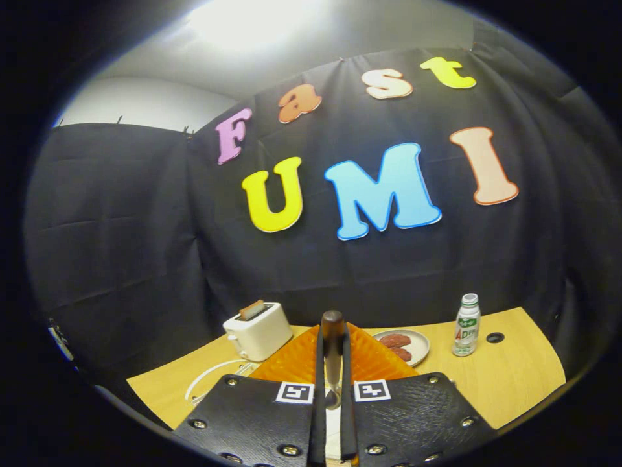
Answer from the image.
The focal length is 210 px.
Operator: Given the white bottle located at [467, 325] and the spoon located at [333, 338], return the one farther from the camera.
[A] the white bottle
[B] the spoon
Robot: A
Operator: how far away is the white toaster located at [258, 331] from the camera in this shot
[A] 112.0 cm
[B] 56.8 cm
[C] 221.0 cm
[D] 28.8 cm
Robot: B
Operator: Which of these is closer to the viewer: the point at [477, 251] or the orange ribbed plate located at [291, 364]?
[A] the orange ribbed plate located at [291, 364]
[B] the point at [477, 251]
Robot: A
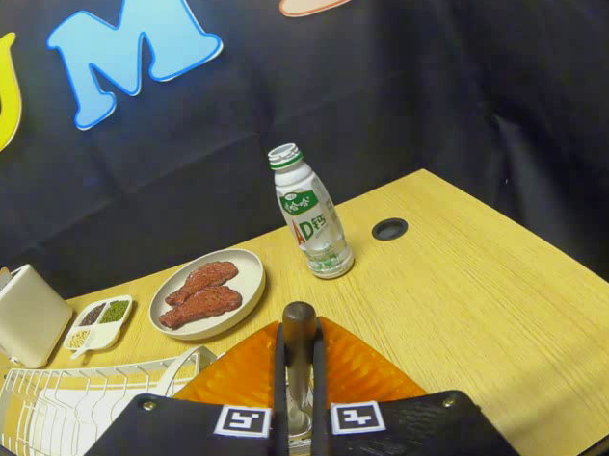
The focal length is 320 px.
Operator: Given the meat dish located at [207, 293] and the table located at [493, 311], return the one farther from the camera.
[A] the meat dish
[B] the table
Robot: A
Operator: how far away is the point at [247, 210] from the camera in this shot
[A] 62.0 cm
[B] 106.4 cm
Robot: A
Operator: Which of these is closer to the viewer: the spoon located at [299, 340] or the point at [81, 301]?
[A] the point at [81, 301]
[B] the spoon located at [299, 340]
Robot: B
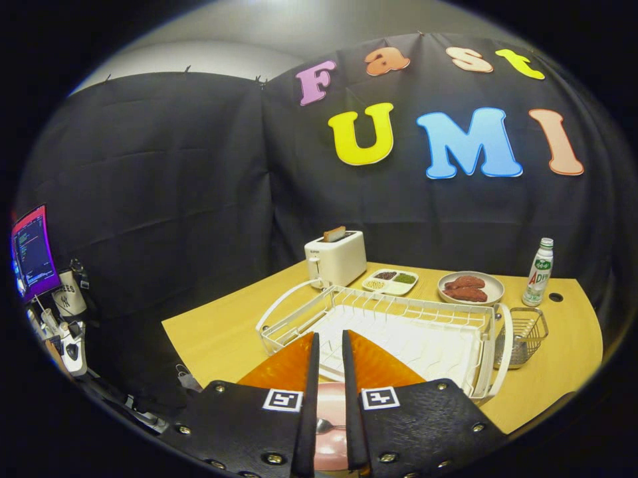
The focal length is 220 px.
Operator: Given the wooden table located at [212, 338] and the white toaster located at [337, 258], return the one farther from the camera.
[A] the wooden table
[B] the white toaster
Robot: B
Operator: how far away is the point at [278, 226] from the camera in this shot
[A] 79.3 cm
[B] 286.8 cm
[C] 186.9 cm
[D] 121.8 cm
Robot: D
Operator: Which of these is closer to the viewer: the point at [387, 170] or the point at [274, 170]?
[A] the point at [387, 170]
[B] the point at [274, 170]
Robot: A
